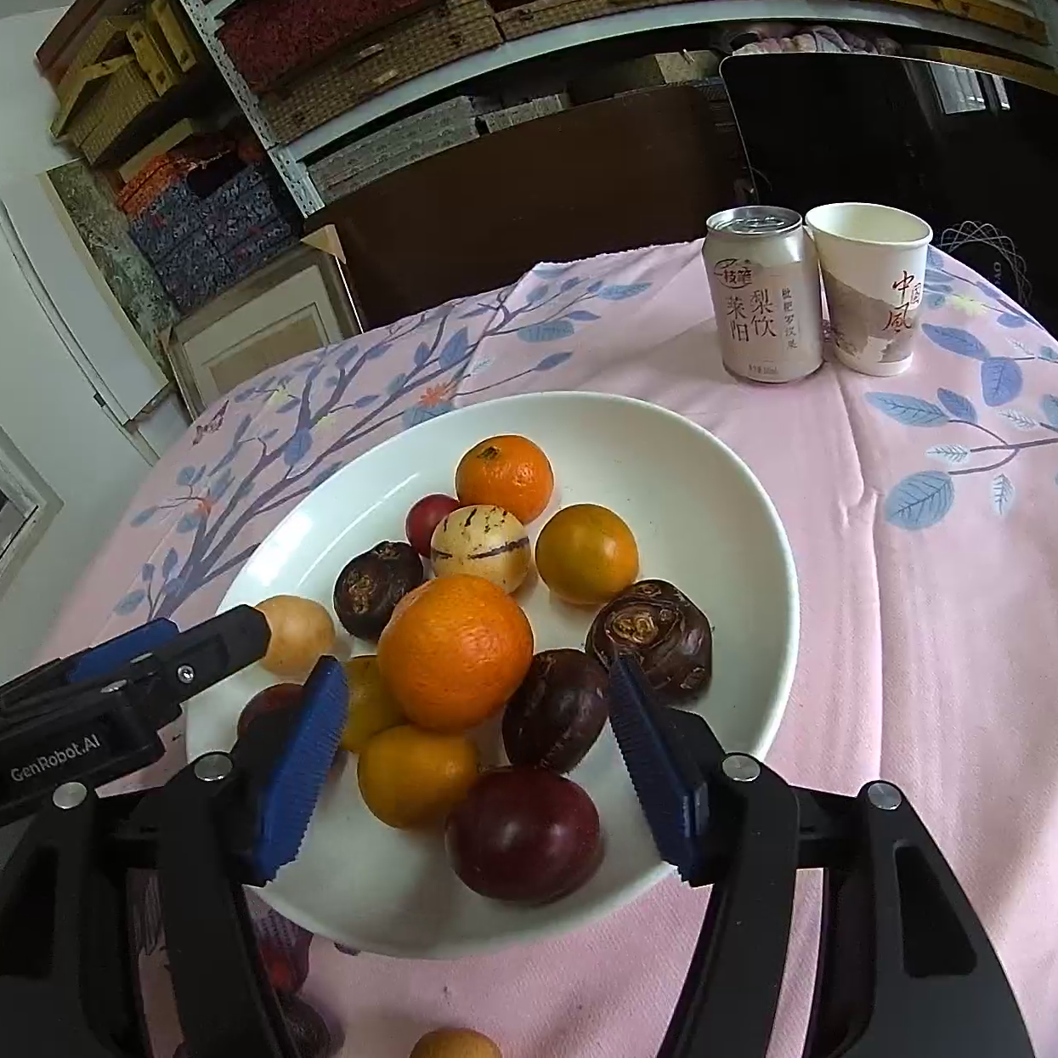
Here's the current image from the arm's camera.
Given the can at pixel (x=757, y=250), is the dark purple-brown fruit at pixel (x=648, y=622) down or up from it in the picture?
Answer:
down
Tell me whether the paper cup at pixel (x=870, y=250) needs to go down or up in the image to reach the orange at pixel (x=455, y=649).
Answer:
down
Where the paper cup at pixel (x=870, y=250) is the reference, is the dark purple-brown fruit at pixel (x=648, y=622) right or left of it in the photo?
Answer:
left
